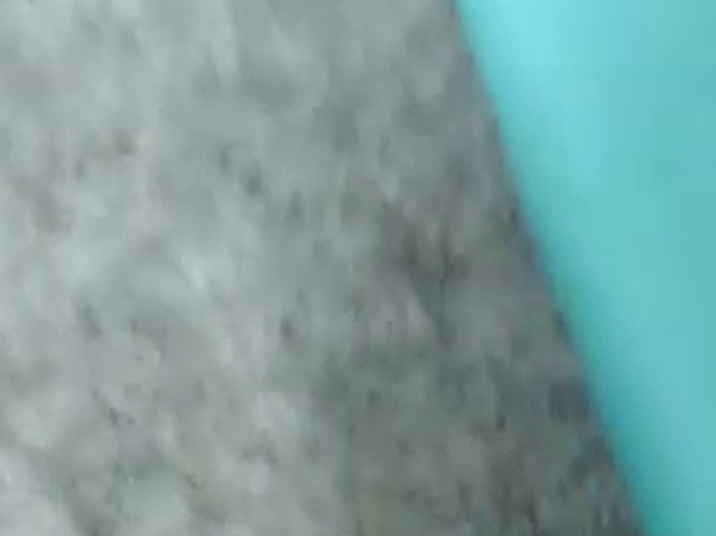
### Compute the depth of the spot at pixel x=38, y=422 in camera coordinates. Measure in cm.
About 12.8 cm from the camera.

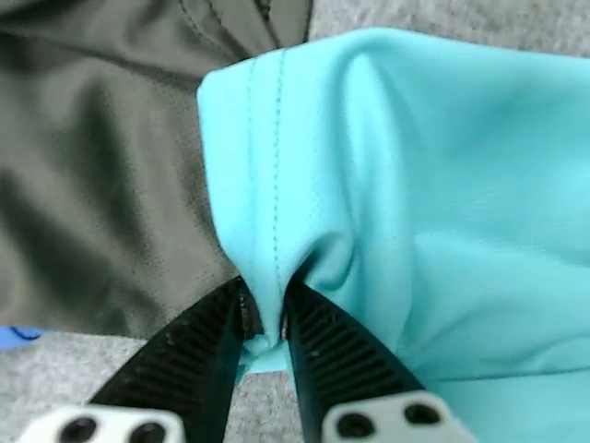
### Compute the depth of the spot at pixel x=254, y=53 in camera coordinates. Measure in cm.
About 11.5 cm from the camera.

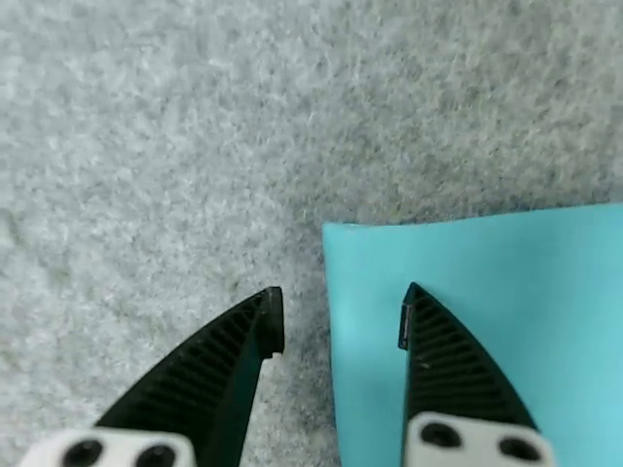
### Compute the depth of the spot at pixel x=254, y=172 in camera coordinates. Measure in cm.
About 13.1 cm from the camera.

